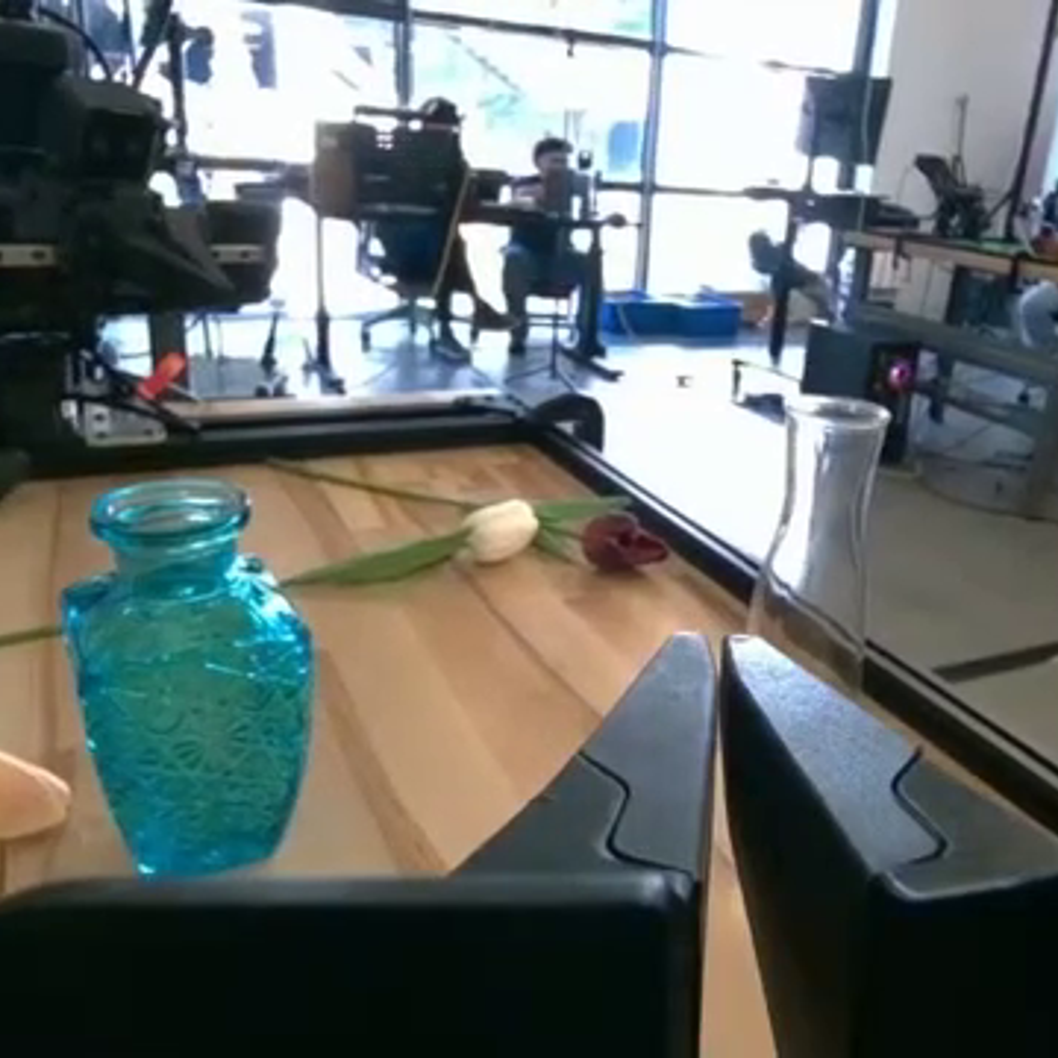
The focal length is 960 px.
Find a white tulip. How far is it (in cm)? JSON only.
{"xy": [504, 527], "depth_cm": 56.8}
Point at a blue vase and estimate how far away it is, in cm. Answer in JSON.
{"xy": [183, 627], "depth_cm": 28.0}
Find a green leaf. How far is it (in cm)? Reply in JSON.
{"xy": [377, 568], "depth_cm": 54.2}
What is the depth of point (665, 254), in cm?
515.2
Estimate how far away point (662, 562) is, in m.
0.596
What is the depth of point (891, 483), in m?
3.434
